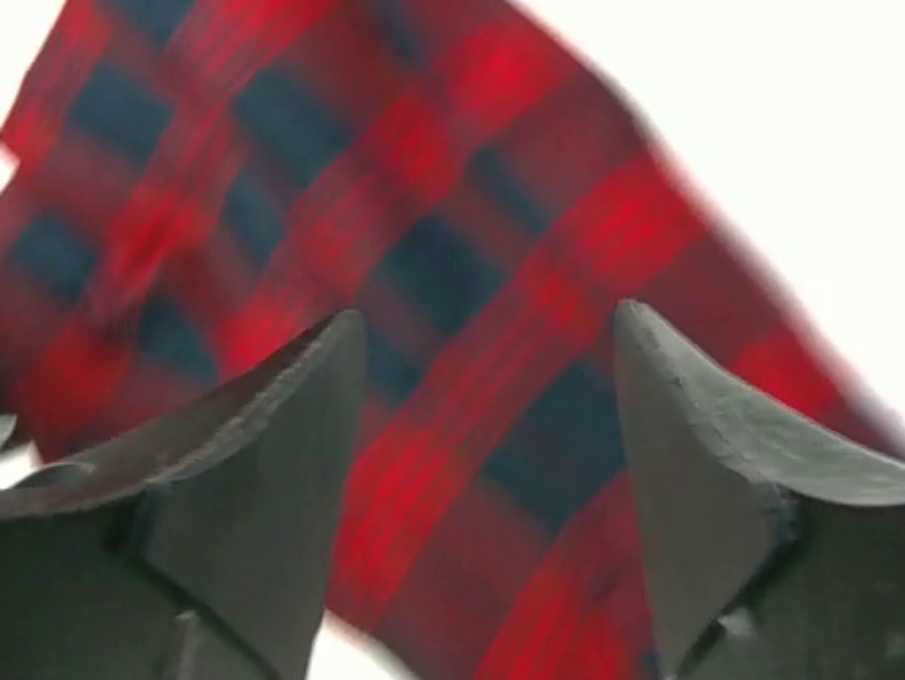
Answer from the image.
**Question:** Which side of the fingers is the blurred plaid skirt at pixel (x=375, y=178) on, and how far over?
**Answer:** Left 2.1 in.

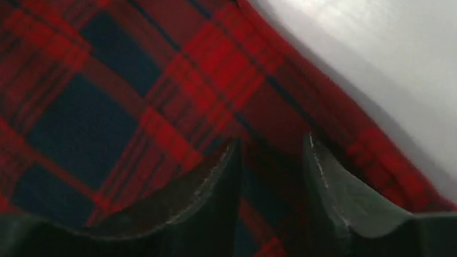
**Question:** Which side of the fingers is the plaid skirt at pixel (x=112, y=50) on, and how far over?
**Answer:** Left 3.2 in.

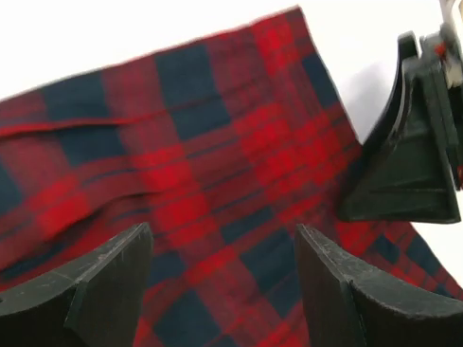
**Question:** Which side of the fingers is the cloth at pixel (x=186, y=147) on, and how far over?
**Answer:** Left 1.2 in.

